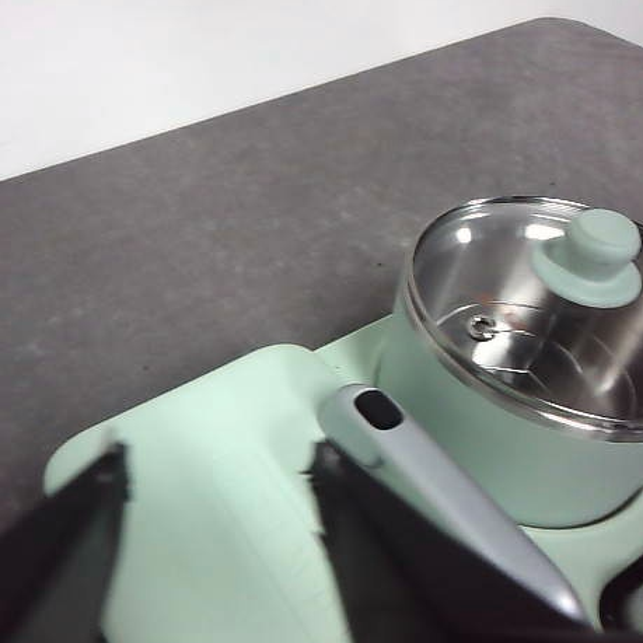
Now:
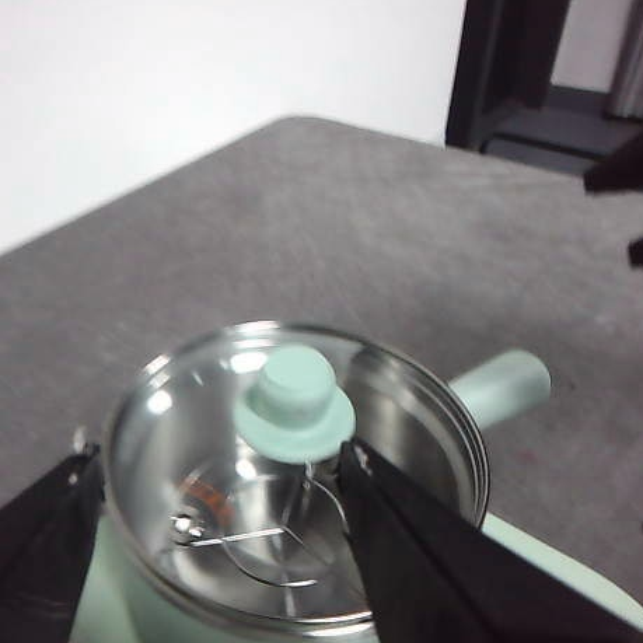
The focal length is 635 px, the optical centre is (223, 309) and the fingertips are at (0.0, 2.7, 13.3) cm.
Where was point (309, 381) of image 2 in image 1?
[619, 240]
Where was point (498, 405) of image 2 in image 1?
out of view
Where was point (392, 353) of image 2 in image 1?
out of view
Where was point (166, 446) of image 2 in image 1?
[455, 271]
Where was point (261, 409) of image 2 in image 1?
[558, 258]
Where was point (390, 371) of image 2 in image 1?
out of view
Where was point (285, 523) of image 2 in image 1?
[527, 368]
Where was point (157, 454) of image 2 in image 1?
[446, 275]
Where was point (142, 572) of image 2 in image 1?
[431, 346]
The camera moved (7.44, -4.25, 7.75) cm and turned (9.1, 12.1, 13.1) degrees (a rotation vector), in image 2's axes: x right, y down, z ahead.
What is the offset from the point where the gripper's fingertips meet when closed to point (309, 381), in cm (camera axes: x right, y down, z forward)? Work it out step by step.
Same point in image 1: (619, 240)
Lens distortion: small
With the camera's turn undone = (619, 240) rotated by (-9.1, -12.1, -13.1) degrees = (438, 278)
Shift in x = 438 - 309 = 129 px
Pixels from centre = 438 - 223 = 215 px
Depth = (focal length · move right - pixels from centre · move ahead) / shift = (635 · 7.44 - 215 · 7.75) / 129 = (4724.4 - 1666.25) / 129 = 3058.15 / 129 = 23.7 cm
Right of the camera = (x - centre x) · depth / focal length = (309 - 223) · 23.7 / 635 = 3.2 cm
Down from the camera = (y - centre y) · depth / focal length = (381 - 309) · 23.7 / 635 = 2.7 cm
Offset = (right, down, depth) - fingertips = (3.2, 2.7, 23.7) - (0.0, 2.7, 13.3) = (3.2, 0.0, 10.4) cm
If I closed now, would that point be between the fingertips? no
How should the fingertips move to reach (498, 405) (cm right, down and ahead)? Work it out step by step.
Same point in image 1: out of view, so can't triangulate
Depth ≈ 32.8 cm
Right of the camera = (x - centre x) · depth / focal length = (498 - 223) · 32.8 / 635 = 14.2 cm
Down from the camera = (y - centre y) · depth / focal length = (405 - 309) · 32.8 / 635 = 5.0 cm
Offset = (right, down, depth) - fingertips = (14.2, 5.0, 32.8) - (0.0, 2.7, 13.3) = (14.2, 2.3, 19.5) cm
If I closed now, would that point be between the fingertips? no
